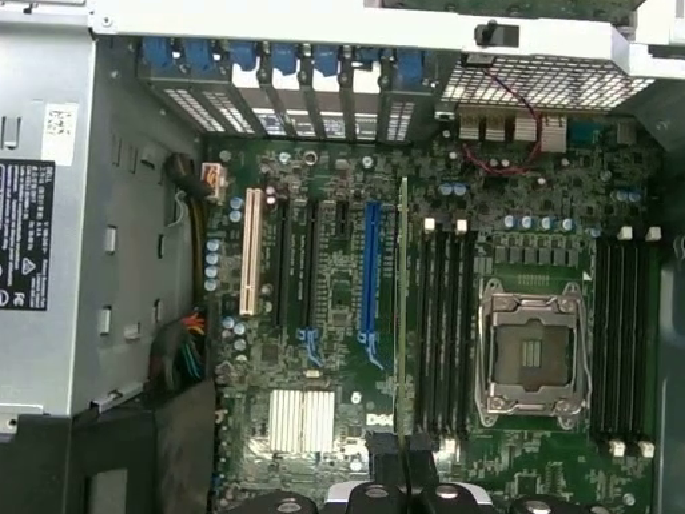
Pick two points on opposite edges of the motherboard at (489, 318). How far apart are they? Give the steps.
Actual size ≈ 31.2 cm
Edges: (208, 313), (655, 322)
Size in the image = √((655 - 208)² + (322 - 313)²) = 447 px
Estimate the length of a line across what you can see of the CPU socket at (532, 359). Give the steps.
Actual size ≈ 8.4 cm
Edges: (530, 415), (535, 293)
Size in the image = √((535 - 530)² + (415 - 293)²) = 122 px
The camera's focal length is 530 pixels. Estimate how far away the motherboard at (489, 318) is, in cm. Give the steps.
Depth = focal length · actual size / size in the image = 530 · 31.2 / 447 = 37.0 cm
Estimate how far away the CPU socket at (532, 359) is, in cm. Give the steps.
Depth = focal length · actual size / size in the image = 530 · 8.4 / 122 = 36.5 cm
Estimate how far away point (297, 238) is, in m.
0.369
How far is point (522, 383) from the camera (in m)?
0.365
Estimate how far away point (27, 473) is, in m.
0.217
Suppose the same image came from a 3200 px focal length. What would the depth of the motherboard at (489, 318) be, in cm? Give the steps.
Depth = focal length · actual size / size in the image = 3200 · 31.2 / 447 = 223.4 cm
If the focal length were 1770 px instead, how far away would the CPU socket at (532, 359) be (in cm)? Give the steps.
Depth = focal length · actual size / size in the image = 1770 · 8.4 / 122 = 121.9 cm
